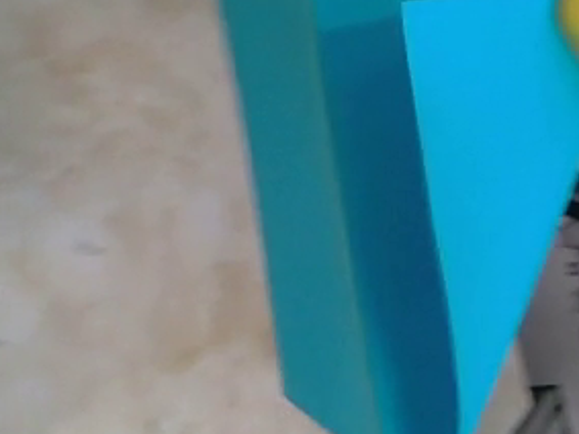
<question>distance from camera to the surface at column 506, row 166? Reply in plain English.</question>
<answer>12.7 cm from the camera.</answer>
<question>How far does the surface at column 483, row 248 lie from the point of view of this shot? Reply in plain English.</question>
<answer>Its depth is about 12.3 cm.</answer>
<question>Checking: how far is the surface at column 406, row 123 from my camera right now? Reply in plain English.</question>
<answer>Roughly 11.7 cm from the viewpoint.</answer>
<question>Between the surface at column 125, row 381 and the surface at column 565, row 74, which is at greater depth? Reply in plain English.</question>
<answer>Probably the surface at column 125, row 381.</answer>
